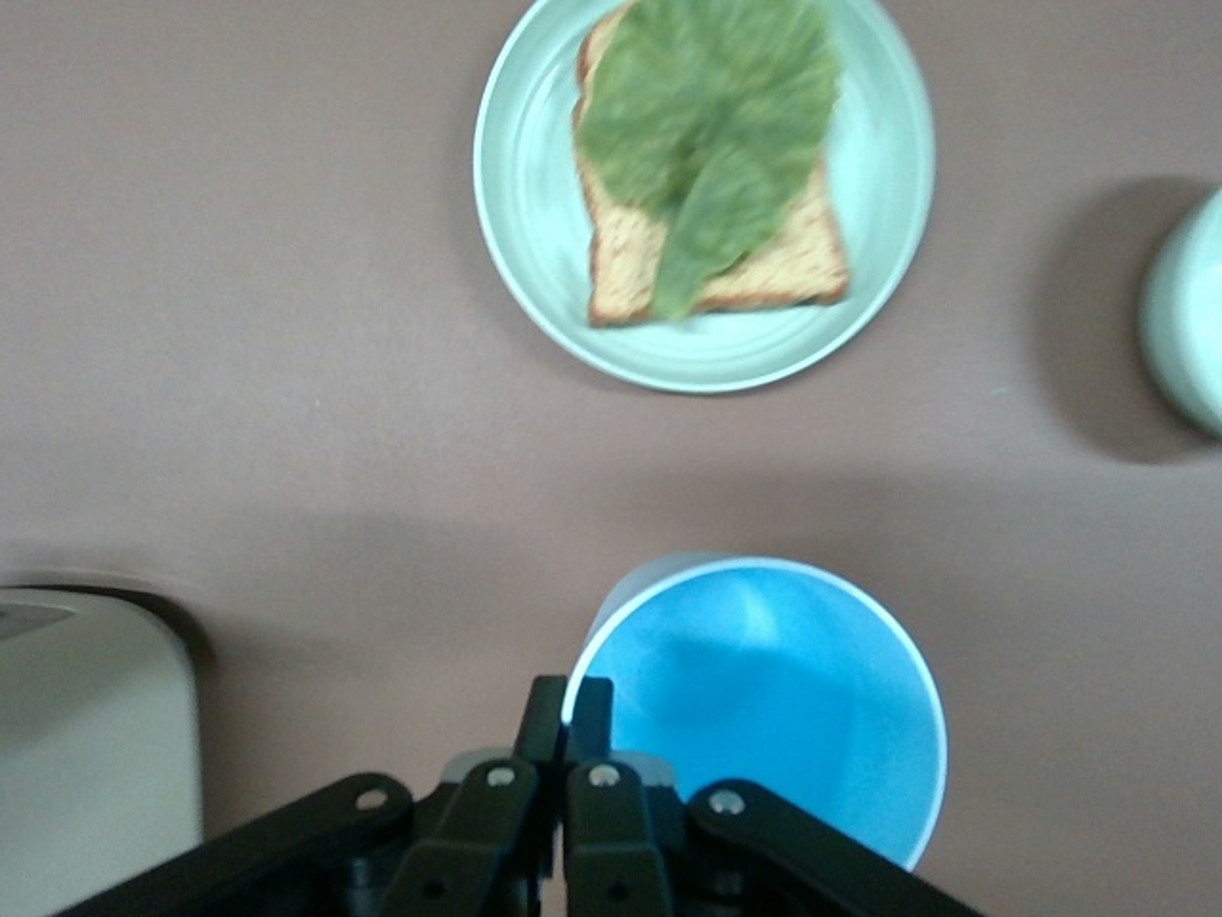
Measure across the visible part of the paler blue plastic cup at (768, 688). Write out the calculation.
Actual size: about 7.5 cm
Endpoints: (590, 632), (945, 744)
Size in the image = sqrt((945 - 590)^2 + (744 - 632)^2) = 372 px
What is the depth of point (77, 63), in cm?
34.0
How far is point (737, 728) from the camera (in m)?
0.210
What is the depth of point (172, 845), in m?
0.317
